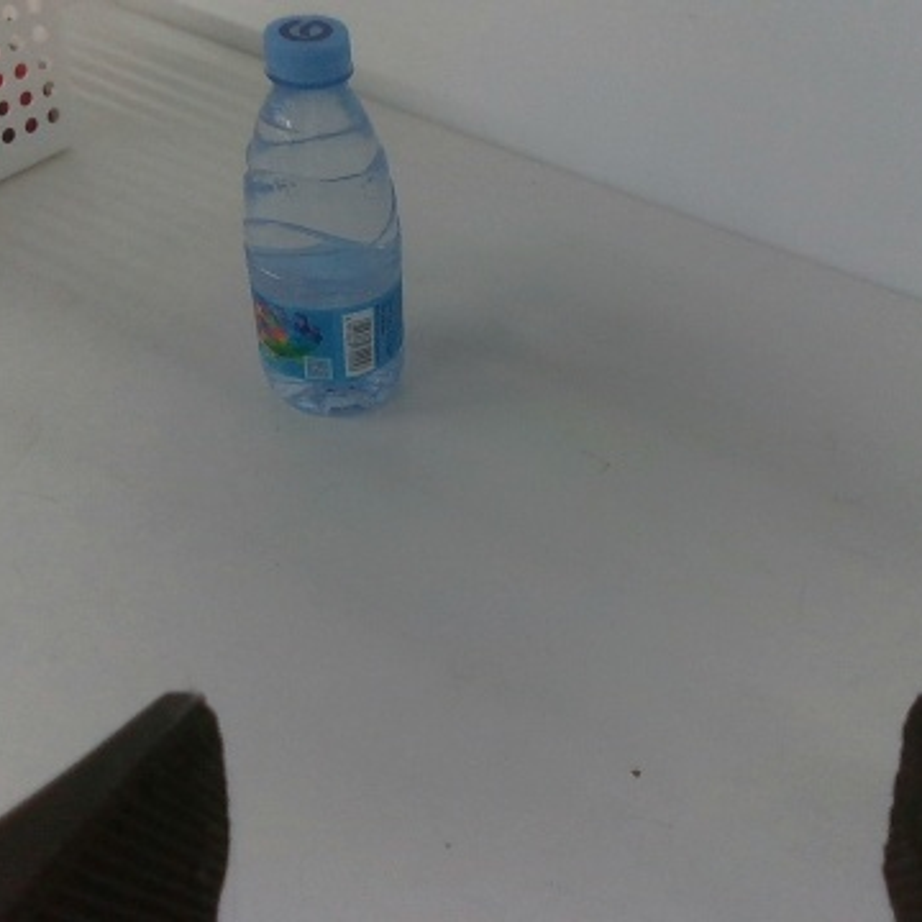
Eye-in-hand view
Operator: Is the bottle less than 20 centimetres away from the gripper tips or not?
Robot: No
